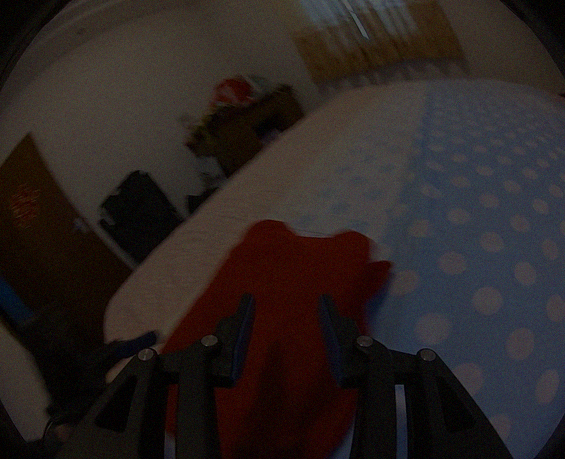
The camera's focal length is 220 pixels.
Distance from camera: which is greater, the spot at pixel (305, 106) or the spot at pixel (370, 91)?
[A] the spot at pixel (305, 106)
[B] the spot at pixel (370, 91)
A
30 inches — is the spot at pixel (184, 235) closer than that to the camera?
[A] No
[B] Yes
B
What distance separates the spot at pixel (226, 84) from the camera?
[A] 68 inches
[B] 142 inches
A
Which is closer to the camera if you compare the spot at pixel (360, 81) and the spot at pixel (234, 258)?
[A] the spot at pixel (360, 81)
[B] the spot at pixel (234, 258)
B
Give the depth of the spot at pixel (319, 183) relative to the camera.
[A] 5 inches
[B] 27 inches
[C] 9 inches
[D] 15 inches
D
